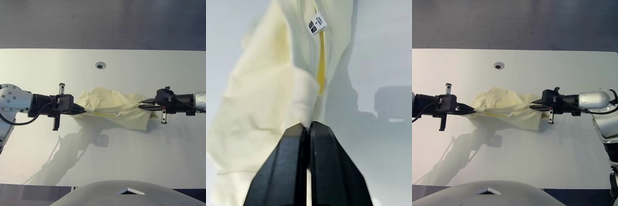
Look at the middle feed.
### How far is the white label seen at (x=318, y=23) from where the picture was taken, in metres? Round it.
about 0.18 metres

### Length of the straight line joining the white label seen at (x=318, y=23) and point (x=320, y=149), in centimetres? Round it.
about 14 centimetres

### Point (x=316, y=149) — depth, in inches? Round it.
about 3 inches

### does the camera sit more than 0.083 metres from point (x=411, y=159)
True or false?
true

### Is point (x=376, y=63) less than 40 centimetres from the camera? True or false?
true

